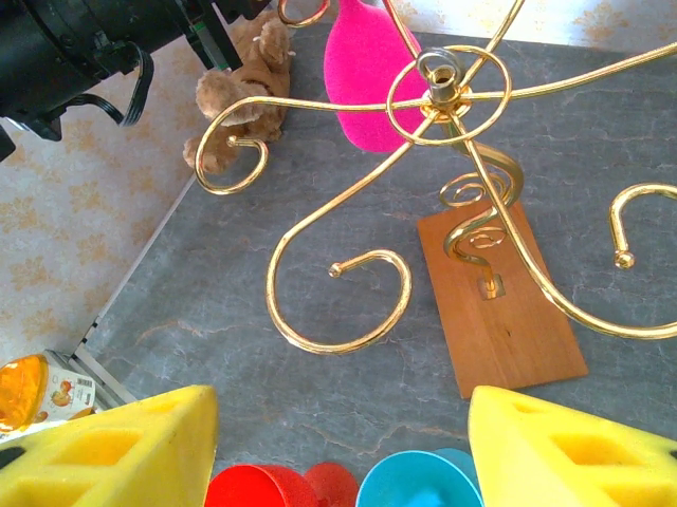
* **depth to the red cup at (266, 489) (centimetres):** 35.4
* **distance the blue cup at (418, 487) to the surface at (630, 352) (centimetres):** 24.2
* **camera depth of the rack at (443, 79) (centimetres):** 18.9
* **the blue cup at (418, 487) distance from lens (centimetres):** 34.3
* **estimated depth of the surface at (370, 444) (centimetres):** 44.5
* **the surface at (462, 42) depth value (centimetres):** 62.4
